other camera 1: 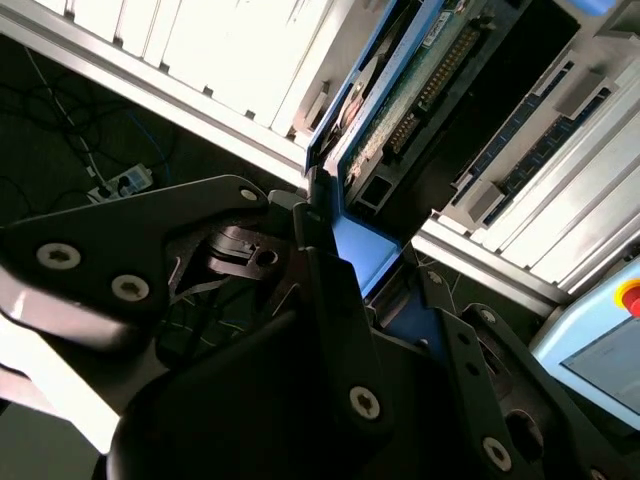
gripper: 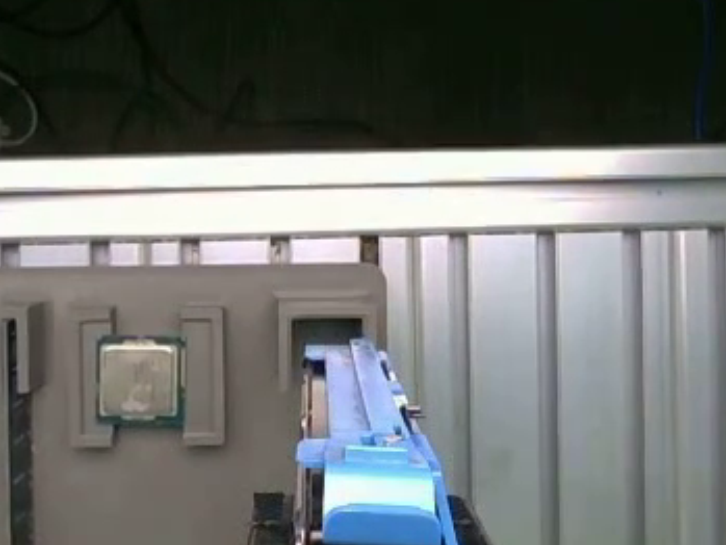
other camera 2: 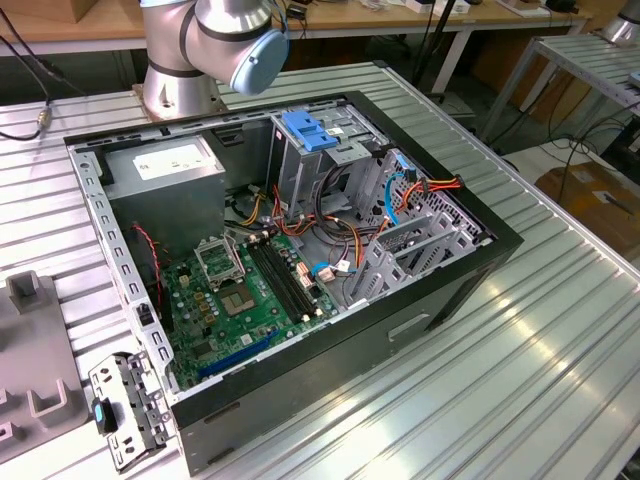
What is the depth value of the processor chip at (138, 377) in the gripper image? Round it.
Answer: 35 centimetres
